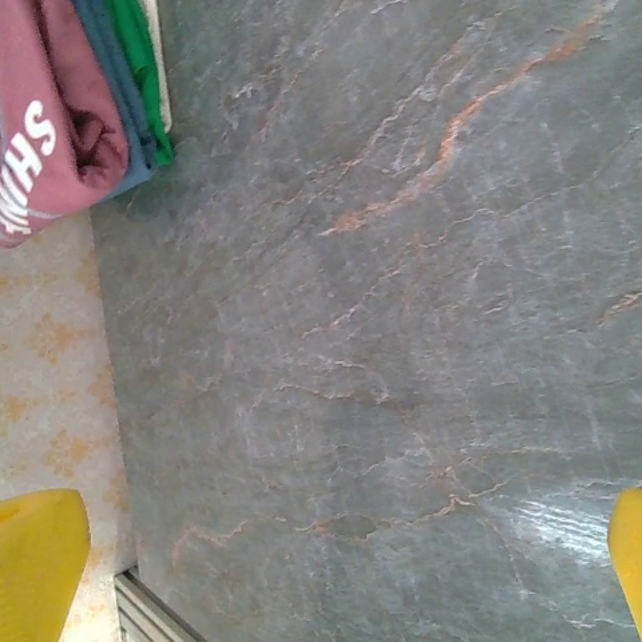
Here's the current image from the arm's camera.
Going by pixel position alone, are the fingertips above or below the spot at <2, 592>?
above
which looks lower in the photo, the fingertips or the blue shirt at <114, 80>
the fingertips
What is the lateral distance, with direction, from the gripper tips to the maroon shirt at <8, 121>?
23.7 cm to the left
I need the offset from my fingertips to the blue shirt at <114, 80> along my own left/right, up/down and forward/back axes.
16.4 cm to the left, 6.2 cm up, 33.2 cm forward
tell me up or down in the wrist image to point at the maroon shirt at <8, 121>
up
